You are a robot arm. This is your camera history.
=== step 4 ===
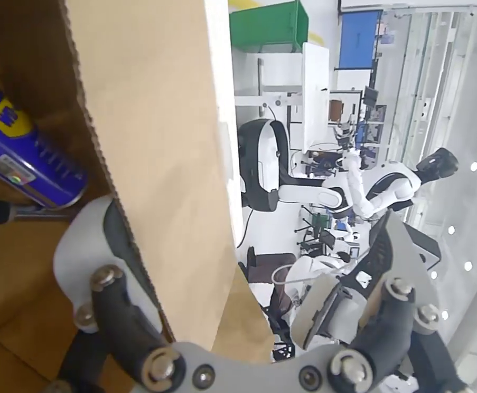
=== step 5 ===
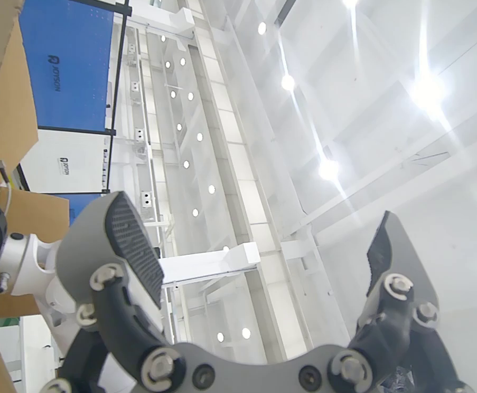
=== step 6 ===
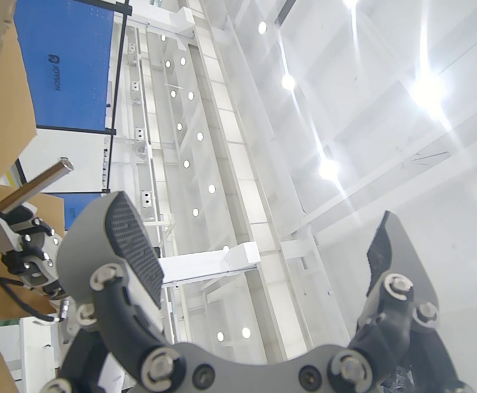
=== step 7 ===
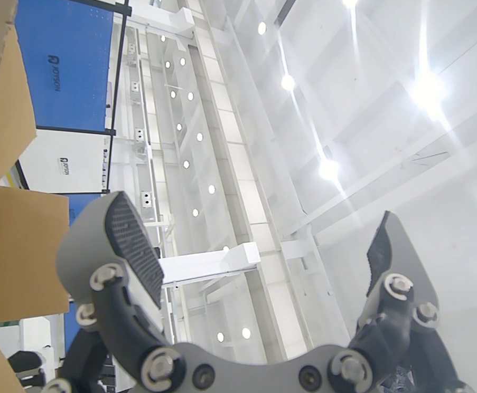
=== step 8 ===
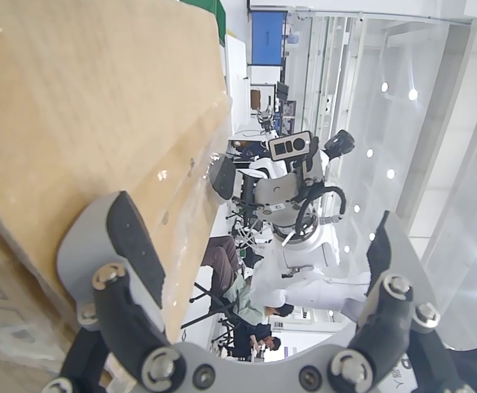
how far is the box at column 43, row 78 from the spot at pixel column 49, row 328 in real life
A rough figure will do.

about 9 centimeters

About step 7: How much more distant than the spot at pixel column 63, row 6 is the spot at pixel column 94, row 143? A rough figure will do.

about 117 centimeters

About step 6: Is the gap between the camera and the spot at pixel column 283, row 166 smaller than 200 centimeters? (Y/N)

N

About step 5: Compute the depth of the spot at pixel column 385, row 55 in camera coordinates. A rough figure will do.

about 291 centimeters

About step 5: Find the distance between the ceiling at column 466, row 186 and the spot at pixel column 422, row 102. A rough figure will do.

about 104 centimeters

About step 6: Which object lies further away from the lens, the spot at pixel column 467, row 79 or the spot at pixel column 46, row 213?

the spot at pixel column 467, row 79

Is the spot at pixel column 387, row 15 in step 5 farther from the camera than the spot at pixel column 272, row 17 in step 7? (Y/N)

N

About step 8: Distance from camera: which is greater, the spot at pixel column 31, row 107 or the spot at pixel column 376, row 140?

the spot at pixel column 376, row 140

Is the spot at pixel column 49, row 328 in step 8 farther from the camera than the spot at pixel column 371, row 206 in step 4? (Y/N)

N

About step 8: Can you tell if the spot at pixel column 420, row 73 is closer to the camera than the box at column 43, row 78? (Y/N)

N

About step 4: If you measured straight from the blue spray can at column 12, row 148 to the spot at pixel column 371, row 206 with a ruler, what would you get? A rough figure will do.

about 166 centimeters

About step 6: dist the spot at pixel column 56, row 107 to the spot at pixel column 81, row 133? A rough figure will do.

about 41 centimeters

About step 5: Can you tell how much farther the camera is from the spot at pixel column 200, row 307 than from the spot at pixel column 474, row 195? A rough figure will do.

about 403 centimeters

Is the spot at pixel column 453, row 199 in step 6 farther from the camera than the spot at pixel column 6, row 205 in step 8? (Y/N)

Y

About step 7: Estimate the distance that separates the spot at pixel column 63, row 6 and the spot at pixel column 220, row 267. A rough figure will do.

about 508 centimeters

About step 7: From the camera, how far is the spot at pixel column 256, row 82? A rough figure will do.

about 612 centimeters

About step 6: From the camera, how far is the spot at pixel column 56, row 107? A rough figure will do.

about 259 centimeters

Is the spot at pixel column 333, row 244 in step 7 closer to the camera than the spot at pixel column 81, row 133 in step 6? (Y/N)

N

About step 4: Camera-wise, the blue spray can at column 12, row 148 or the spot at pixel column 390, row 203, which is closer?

the blue spray can at column 12, row 148

